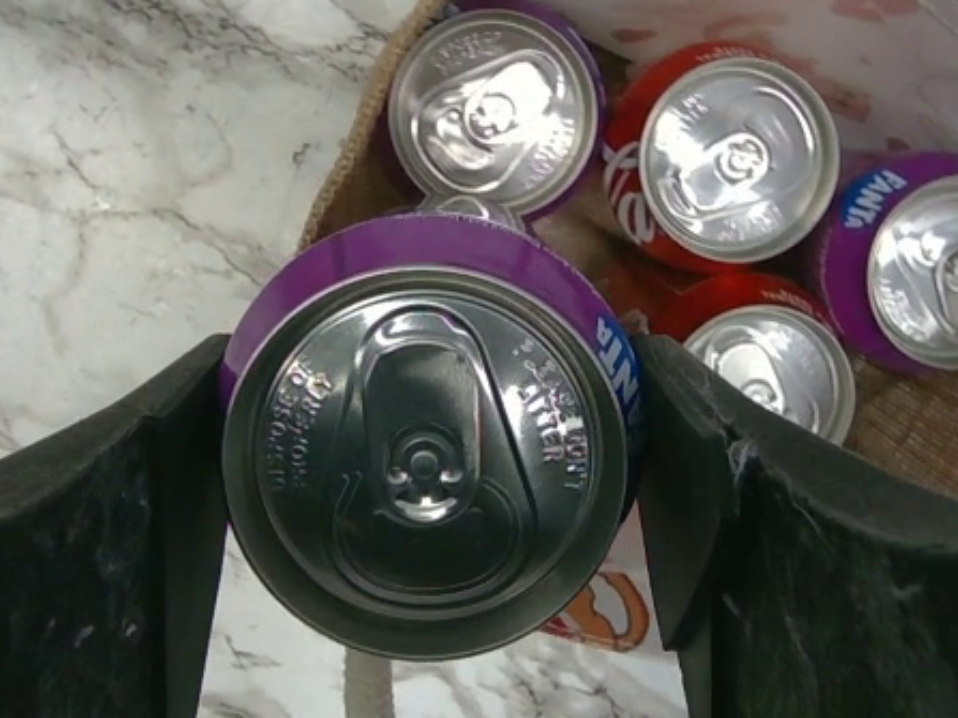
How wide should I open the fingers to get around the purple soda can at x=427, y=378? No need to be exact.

6 cm

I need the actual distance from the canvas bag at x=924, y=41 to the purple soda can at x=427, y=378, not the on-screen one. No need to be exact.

18 cm

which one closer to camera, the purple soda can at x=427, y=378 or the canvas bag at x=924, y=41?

the purple soda can

